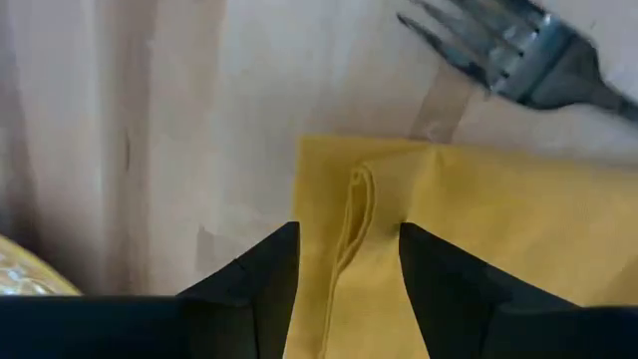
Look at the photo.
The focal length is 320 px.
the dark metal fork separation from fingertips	8cm
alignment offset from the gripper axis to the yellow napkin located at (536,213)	7cm right and 1cm up
